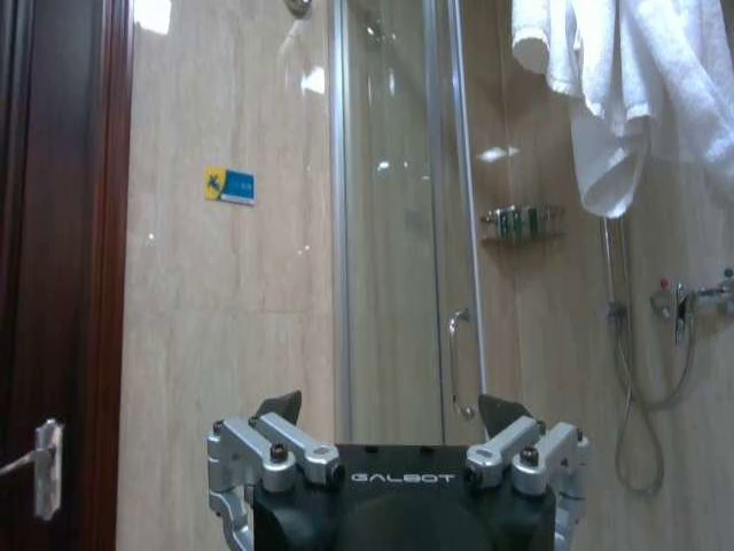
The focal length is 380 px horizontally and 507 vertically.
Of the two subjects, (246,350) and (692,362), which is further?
(692,362)

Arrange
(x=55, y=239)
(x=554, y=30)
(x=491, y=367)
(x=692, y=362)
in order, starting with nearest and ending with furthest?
(x=554, y=30) → (x=55, y=239) → (x=692, y=362) → (x=491, y=367)

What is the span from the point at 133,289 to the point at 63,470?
0.300 metres

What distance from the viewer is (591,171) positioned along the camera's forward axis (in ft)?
2.052

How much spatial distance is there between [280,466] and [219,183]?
0.869m

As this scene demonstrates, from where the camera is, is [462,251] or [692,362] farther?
[692,362]

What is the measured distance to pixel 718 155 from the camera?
0.457 m

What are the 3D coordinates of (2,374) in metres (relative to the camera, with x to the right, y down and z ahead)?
(-0.715, 0.145, 0.724)

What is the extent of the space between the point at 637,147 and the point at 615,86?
3.29 inches

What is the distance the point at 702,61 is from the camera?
0.468m

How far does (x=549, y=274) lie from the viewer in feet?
4.512

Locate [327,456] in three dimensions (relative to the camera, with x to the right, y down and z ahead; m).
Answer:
(-0.015, 0.046, 0.127)

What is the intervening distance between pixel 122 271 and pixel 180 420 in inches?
10.38

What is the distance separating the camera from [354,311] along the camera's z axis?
1.022 meters

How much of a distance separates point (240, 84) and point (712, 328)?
4.401ft

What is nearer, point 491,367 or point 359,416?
point 359,416

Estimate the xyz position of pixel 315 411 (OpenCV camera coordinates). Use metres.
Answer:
(-0.141, 0.263, 0.966)

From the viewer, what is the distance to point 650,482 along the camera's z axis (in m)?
1.080

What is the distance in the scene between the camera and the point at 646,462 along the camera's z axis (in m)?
1.093

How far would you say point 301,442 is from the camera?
0.454 ft

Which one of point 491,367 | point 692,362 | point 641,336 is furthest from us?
point 491,367

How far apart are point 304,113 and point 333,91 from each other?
107 mm

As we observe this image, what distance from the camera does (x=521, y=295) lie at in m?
1.464
